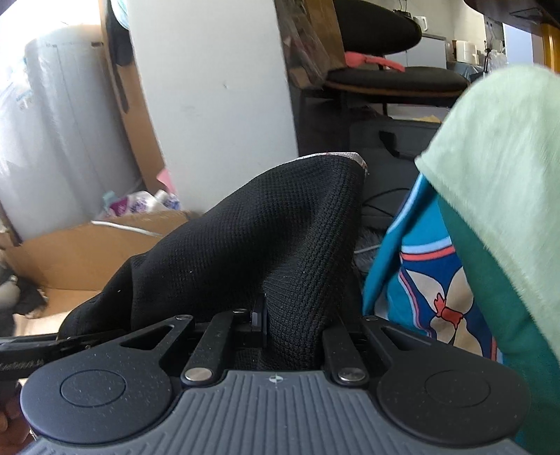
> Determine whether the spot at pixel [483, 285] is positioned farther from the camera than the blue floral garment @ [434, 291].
no
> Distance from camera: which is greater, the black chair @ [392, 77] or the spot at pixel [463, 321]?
the black chair @ [392, 77]
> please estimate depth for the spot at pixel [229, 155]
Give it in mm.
about 429 millimetres
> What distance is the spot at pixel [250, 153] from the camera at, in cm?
about 42.8 centimetres
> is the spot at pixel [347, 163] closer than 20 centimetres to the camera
yes
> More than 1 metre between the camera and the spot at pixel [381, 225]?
no
